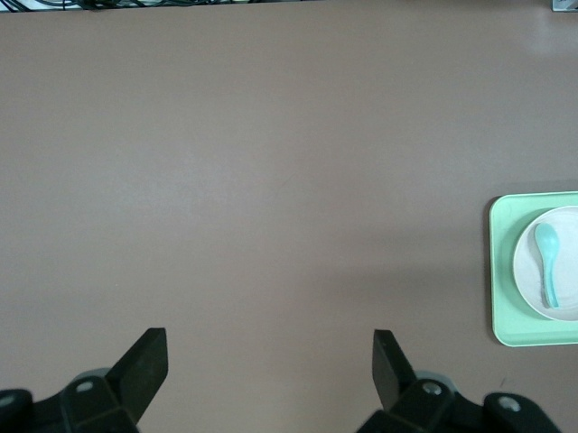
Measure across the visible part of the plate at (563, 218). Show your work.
Real size ≈ 17.7 cm
Opposite edges: (545, 212), (545, 316)
Apparent size = 316 - 212 = 104 px
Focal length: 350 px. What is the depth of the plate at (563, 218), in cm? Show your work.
Distance = focal length × real size / apparent size = 350 × 17.7 / 104 = 59.6 cm
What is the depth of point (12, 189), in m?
0.59
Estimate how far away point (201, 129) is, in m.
0.59
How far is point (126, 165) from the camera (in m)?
0.59
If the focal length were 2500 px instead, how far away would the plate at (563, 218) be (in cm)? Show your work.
Distance = focal length × real size / apparent size = 2500 × 17.7 / 104 = 425.5 cm
